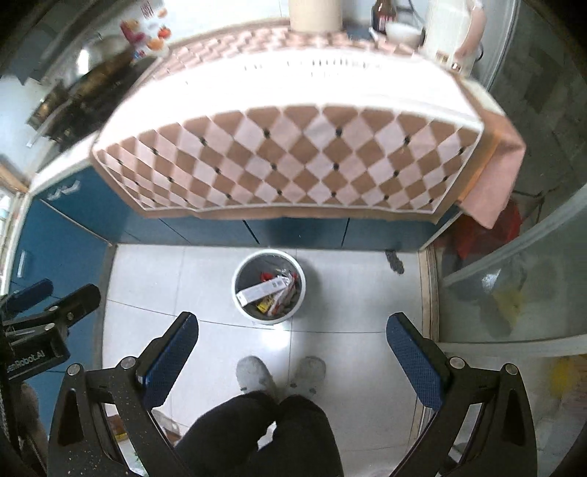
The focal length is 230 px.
Input: What's the additional depth of the spot at x=139, y=326 compared with the spot at x=135, y=113? Roughly is fine. Answer in a sentence.
Output: From the camera, the spot at x=139, y=326 is more distant than the spot at x=135, y=113 by 62 centimeters.
Input: Give the depth of the long white box at x=262, y=289 relative to the camera. Roughly is fine. Answer in a sentence.
Output: Along the camera's viewing axis, the long white box at x=262, y=289 is 79 centimeters out.
Input: Compare the depth of the spot at x=292, y=144 and the spot at x=216, y=331; which is closer to the camera? Answer in a sentence.
Output: The spot at x=292, y=144 and the spot at x=216, y=331 differ in depth, and the closer of them is the spot at x=292, y=144.
